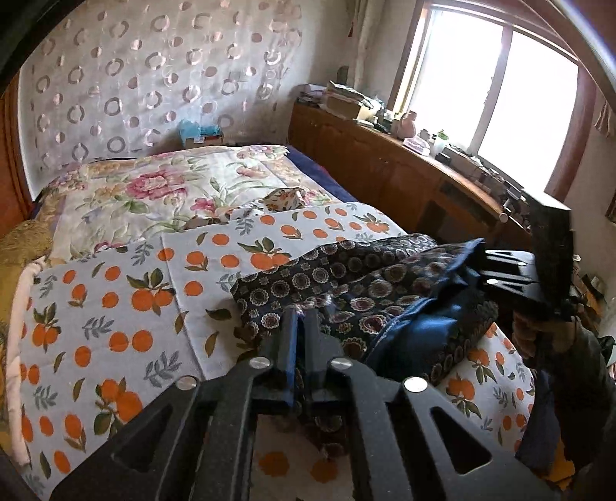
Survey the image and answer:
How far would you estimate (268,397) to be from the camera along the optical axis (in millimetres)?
67

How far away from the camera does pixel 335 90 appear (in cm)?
145.9

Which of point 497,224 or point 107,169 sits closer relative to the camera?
point 497,224

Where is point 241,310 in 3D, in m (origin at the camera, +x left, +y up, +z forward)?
(0.053, -0.043, 0.203)

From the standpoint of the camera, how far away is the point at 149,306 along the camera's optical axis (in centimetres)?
18.7

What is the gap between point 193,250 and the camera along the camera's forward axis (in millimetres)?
251

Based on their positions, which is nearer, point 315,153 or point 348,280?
point 348,280

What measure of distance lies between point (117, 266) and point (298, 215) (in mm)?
255

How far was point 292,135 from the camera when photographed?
6.585 feet

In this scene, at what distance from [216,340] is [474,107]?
6.522 feet

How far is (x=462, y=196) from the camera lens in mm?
1049

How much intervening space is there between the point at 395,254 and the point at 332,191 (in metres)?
0.874

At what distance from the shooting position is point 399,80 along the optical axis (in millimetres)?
1381

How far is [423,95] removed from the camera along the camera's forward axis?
55.02 inches

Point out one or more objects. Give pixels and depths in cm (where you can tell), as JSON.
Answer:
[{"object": "long wooden cabinet", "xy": [385, 162], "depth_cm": 137.2}, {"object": "dark navy garment", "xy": [346, 278]}, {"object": "floral quilt", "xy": [161, 185], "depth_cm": 77.7}, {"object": "blue box", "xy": [200, 133], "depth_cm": 148.8}, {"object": "orange-print quilt", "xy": [115, 301], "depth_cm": 17.8}]

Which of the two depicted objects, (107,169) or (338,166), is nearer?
(107,169)

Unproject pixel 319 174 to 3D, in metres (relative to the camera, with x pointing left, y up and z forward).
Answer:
(-0.092, 0.441, 1.164)

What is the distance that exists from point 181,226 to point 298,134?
1693mm
